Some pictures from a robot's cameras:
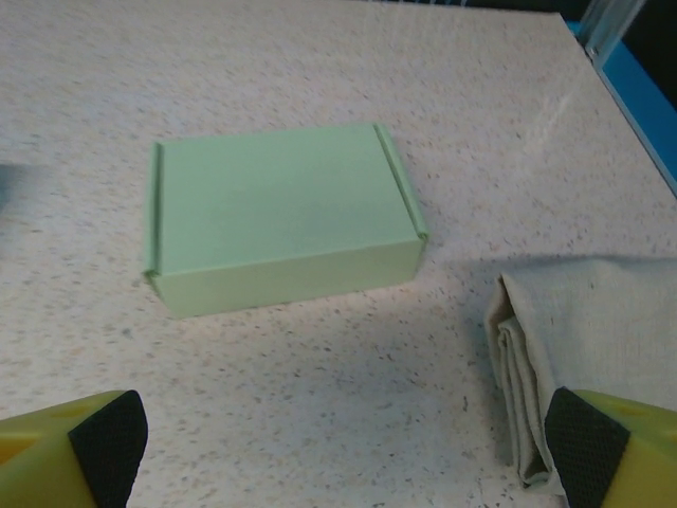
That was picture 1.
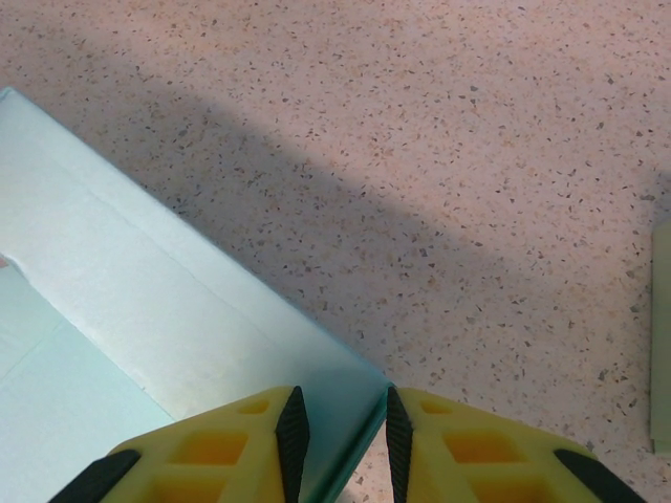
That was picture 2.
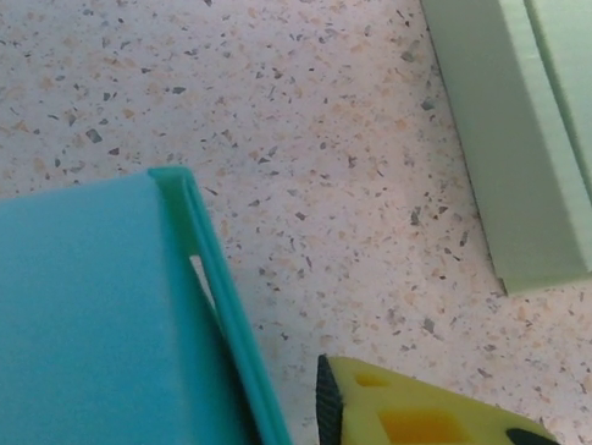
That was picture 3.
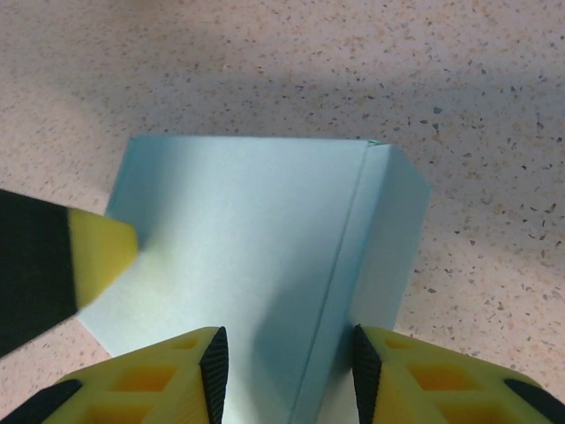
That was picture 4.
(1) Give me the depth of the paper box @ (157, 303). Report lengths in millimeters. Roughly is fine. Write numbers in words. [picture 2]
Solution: One hundred five millimetres
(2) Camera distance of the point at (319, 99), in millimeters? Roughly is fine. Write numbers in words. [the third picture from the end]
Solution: Two hundred forty-one millimetres
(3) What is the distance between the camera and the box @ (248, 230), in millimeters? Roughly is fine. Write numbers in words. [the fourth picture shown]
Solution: One hundred seventeen millimetres
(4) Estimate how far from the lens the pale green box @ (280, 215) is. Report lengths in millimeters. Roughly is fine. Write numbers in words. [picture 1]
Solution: Two hundred thirty-three millimetres
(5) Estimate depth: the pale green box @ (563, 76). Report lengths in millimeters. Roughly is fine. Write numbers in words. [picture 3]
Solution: One hundred fifteen millimetres
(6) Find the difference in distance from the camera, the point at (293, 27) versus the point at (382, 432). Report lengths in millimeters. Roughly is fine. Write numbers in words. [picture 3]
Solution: Eighty-five millimetres
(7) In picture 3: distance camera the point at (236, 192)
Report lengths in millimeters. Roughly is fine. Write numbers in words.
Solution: One hundred thirty-nine millimetres
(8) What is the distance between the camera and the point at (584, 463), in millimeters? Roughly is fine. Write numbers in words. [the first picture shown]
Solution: Eighty millimetres
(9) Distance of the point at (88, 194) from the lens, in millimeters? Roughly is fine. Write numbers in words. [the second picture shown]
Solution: One hundred seventeen millimetres
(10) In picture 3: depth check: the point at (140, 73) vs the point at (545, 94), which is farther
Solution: The point at (140, 73)
